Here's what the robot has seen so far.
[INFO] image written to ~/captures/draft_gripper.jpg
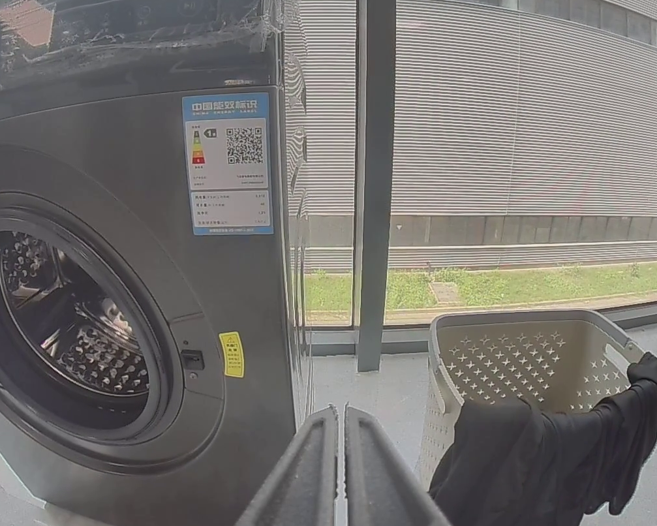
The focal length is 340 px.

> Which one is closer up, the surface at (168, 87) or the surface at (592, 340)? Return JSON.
{"answer": "surface at (168, 87)"}
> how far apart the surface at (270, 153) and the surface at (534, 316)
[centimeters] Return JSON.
{"answer_cm": 59.7}
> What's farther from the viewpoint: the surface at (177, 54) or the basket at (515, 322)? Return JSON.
{"answer": "basket at (515, 322)"}
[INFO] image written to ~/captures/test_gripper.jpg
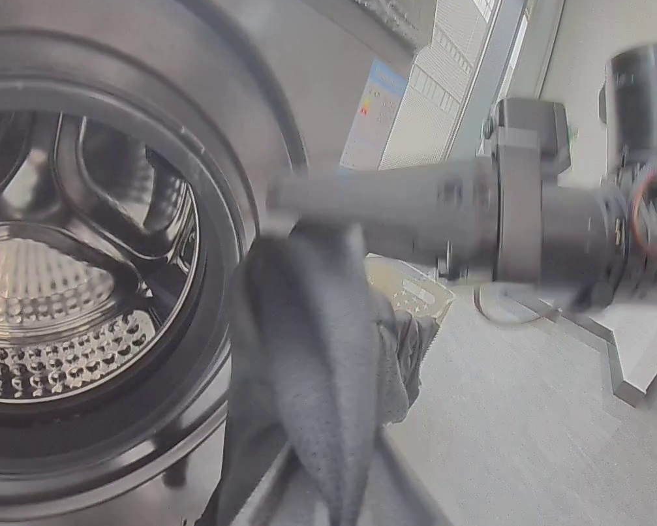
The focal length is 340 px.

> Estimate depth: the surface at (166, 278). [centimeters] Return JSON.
{"answer_cm": 52.6}
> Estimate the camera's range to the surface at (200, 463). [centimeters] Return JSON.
{"answer_cm": 36.2}
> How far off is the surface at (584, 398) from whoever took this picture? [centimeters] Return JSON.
{"answer_cm": 122.8}
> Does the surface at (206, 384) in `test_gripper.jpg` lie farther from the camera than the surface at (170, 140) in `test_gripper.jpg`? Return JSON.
{"answer": true}
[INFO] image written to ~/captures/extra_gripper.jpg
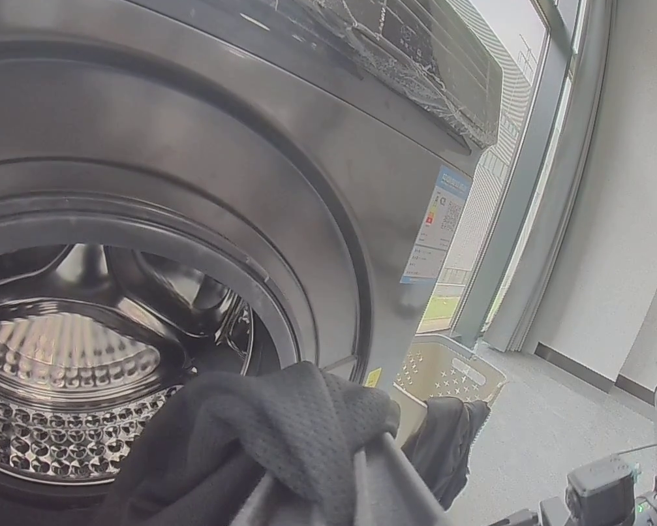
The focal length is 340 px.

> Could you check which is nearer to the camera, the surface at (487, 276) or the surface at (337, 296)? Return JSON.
{"answer": "surface at (337, 296)"}
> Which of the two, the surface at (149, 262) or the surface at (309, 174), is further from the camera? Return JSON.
{"answer": "surface at (149, 262)"}
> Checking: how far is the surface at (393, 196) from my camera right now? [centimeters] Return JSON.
{"answer_cm": 24.4}
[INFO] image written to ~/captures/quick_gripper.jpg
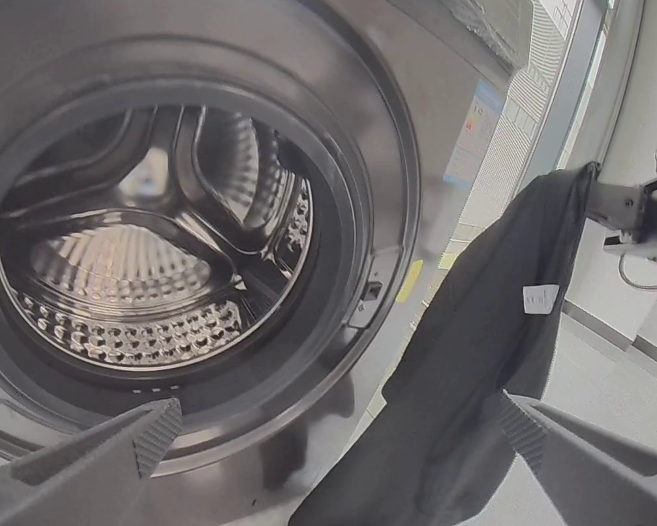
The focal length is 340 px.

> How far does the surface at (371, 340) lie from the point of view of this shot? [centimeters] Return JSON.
{"answer_cm": 39.3}
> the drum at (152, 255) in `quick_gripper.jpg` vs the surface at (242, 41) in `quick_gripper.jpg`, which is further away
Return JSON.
{"answer": "drum at (152, 255) in `quick_gripper.jpg`"}
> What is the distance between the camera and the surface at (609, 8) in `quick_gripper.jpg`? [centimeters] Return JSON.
{"answer_cm": 125.4}
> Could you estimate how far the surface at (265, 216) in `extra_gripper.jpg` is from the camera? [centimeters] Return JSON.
{"answer_cm": 19.7}
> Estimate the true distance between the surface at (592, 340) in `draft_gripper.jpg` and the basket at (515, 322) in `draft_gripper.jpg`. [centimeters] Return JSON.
{"answer_cm": 17.6}
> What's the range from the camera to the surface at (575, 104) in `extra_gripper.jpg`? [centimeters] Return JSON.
{"answer_cm": 156.5}
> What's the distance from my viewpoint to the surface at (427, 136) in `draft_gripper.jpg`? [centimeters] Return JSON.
{"answer_cm": 82.4}
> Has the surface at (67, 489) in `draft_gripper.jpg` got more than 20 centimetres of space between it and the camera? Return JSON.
{"answer": true}
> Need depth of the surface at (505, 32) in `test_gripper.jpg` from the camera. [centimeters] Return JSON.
{"answer_cm": 150.3}
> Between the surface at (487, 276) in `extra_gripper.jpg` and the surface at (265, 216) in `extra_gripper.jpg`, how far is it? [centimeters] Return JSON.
{"answer_cm": 189.9}
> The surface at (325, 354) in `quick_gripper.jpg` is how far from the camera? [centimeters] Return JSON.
{"answer_cm": 36.7}
